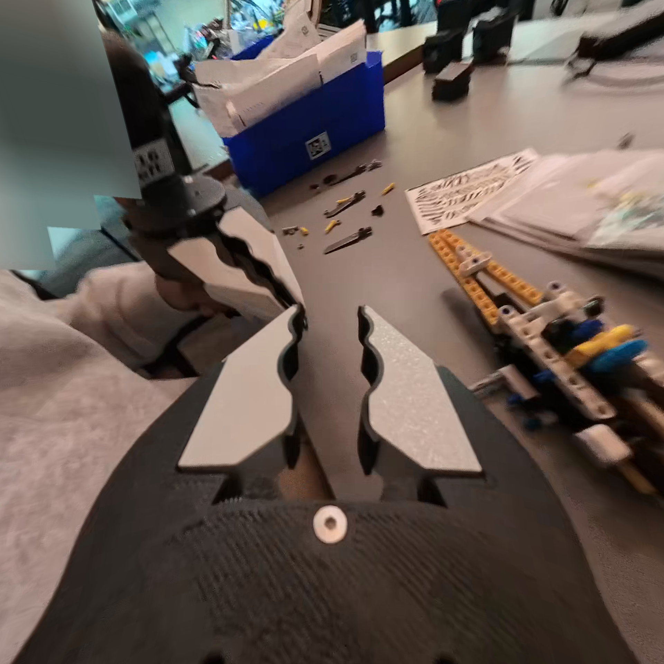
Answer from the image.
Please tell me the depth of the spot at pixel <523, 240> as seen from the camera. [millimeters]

250 mm

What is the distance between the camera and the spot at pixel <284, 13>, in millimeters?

1034 mm

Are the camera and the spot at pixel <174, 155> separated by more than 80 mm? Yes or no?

Yes

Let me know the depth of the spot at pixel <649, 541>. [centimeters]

12.6 cm

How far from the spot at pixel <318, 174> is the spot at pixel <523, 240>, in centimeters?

36.8 cm

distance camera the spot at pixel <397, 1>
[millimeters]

3404 mm

